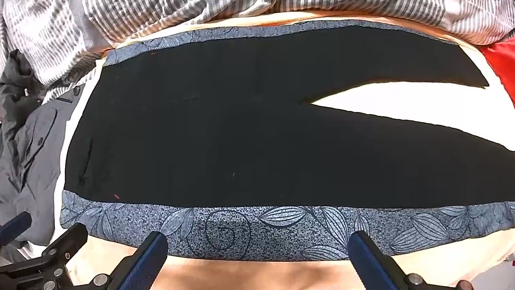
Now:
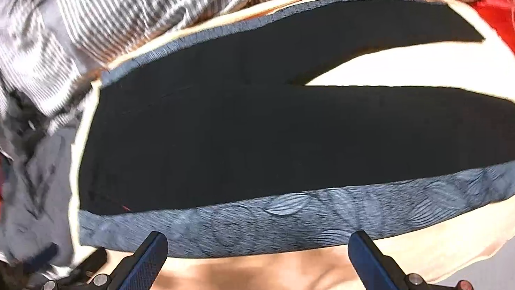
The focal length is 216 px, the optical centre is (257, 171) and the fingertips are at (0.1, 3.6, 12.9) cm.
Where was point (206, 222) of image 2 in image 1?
[200, 223]
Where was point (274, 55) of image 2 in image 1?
[287, 68]
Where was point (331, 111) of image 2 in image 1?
[336, 134]
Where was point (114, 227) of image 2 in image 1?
[102, 214]
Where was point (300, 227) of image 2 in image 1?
[293, 239]
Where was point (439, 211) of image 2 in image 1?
[421, 240]
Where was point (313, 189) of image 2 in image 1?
[309, 205]
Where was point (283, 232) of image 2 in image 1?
[275, 243]
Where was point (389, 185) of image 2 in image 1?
[379, 211]
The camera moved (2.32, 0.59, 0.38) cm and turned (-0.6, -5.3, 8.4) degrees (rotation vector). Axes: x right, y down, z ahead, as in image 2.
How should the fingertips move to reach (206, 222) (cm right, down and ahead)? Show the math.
Match in image 1: (200, 223)
Lens distortion: small
With the camera's turn undone = (200, 223) rotated by (0.6, 5.3, -8.4) degrees = (229, 226)
Disparity in x = 229 − 206 = 23 px
Pixels from centre = 229 − 257 = -28 px
Depth = (focal length × move right − pixels from centre × move ahead) / disparity = (216 × 2.32 − (-28) × 0.38) / 23 = (501.12 − (-10.64)) / 23 = 511.76 / 23 = 22.3 cm
Right of the camera ≈ -5.5 cm
Down from the camera ≈ 5.5 cm
Offset = (right, down, depth) − fingertips = (-5.5, 5.5, 22.3) − (0.1, 3.6, 12.9) = (-5.6, 1.9, 9.4) cm
Would the fingertips close on that exact spot? no
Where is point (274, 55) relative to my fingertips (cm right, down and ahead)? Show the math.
Match in image 1: (287, 68)
Lens distortion: significant, but it mostly cancels in the depth
With the camera's turn undone = (287, 68) rotated by (0.6, 5.3, -8.4) degrees = (292, 59)
Disparity in x = 292 − 274 = 18 px
Pixels from centre = 292 − 257 = 35 px
Depth = (focal length × move right − pixels from centre × move ahead) / disparity = (216 × 2.32 − 35 × 0.38) / 18 = (501.12 − 13.3) / 18 = 487.82 / 18 = 27.1 cm
Right of the camera ≈ 2.4 cm
Down from the camera ≈ -16.2 cm
Offset = (right, down, depth) − fingertips = (2.4, -16.2, 27.1) − (0.1, 3.6, 12.9) = (2.3, -19.8, 14.2) cm
Would the fingertips close on that exact spot? no
